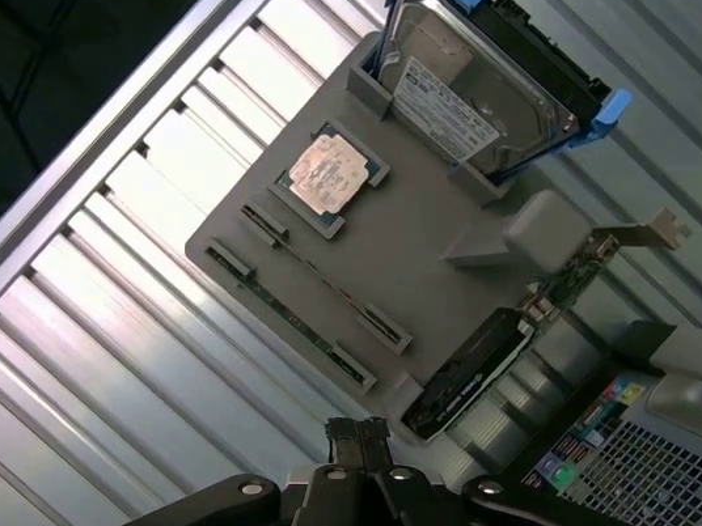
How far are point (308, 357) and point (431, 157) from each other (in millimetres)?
164

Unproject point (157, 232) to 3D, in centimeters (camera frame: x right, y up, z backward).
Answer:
(-13.7, 2.2, -36.2)

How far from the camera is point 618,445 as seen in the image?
1.019ft

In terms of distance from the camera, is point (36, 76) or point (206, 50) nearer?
point (206, 50)

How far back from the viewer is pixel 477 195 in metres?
0.354

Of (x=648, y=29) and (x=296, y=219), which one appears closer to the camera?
(x=296, y=219)

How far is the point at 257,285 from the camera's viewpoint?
348mm

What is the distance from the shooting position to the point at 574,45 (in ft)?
1.256

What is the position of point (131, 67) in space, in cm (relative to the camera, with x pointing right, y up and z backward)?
(-49.1, 43.8, -114.3)

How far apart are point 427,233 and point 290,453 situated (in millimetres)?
184

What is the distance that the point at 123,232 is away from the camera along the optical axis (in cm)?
36.0

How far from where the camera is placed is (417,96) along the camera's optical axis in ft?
0.997

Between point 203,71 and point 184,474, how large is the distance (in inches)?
11.35

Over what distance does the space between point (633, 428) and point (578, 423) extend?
0.151 feet

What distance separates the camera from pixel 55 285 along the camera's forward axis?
0.357m

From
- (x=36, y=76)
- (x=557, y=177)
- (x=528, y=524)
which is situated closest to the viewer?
(x=528, y=524)

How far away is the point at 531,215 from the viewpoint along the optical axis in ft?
0.759

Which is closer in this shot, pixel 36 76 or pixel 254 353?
pixel 254 353

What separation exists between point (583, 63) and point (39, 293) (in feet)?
1.394

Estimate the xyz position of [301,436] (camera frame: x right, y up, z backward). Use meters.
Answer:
(-0.035, -0.124, -0.363)

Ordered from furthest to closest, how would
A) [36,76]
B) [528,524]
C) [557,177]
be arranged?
[36,76], [557,177], [528,524]

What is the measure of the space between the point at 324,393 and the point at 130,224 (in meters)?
0.183

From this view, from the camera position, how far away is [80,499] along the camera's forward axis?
0.353 metres
